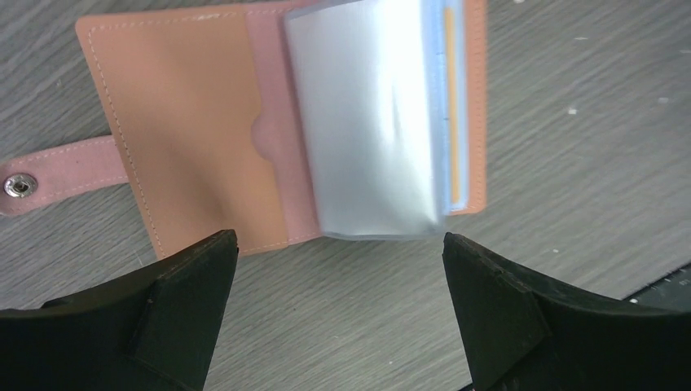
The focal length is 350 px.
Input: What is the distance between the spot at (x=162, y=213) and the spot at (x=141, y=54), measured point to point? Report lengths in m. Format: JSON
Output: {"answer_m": 0.068}
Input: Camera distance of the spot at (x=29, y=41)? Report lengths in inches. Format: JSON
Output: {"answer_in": 5.4}
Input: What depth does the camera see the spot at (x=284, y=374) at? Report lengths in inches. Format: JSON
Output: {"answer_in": 8.0}
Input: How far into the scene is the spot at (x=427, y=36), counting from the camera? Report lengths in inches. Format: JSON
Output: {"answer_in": 5.5}
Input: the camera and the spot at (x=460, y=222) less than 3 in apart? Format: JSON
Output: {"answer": false}
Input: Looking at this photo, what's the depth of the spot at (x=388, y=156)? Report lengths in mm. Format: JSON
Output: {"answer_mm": 151}
